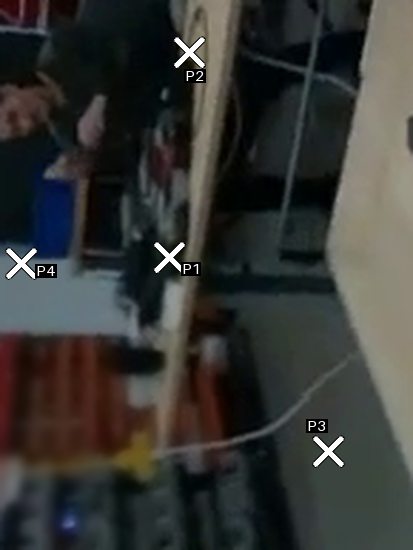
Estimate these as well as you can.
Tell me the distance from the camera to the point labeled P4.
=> 557 centimeters.
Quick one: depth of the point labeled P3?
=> 382 centimeters.
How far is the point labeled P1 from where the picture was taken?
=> 277 centimeters.
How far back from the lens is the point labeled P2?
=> 289 centimeters.
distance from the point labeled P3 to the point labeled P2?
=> 173 centimeters.
